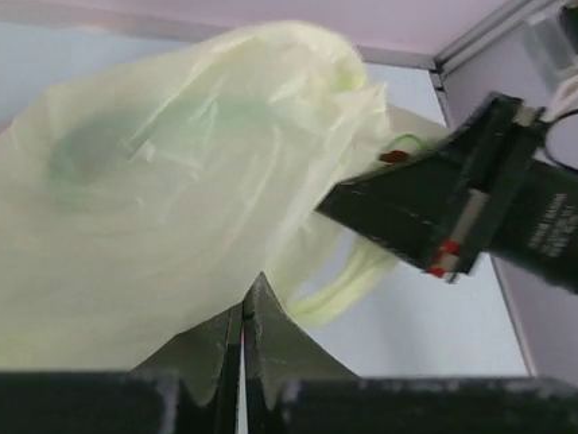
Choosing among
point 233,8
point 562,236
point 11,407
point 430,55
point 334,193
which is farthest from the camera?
point 430,55

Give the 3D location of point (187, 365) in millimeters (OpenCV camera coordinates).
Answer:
(-16, 23, 82)

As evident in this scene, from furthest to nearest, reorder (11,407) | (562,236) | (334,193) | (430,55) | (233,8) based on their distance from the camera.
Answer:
(430,55) → (233,8) → (334,193) → (562,236) → (11,407)

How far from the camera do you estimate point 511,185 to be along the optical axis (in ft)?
0.847

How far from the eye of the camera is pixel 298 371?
8.1cm

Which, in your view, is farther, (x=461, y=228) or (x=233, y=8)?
(x=233, y=8)

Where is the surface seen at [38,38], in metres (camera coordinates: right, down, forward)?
(-0.231, -0.165, 0.467)

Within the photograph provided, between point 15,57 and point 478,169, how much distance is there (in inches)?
15.74

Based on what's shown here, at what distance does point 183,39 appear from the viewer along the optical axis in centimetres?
55.4

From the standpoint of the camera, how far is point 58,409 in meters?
0.033

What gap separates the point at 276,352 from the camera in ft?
0.292

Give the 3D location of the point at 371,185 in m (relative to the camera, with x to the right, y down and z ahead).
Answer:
(0.045, -0.019, 0.304)

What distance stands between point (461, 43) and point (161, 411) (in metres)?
0.822

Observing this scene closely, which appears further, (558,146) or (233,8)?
(558,146)

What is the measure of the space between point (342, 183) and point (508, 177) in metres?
0.089

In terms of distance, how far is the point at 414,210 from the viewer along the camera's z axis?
11.61 inches

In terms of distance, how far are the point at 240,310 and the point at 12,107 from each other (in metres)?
0.410

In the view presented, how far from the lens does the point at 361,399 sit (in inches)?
1.37

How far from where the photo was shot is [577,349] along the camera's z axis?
692 millimetres

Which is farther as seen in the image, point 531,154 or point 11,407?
point 531,154

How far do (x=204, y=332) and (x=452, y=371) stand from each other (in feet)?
1.830

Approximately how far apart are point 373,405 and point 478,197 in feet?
0.807

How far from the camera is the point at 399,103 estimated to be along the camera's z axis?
704 mm
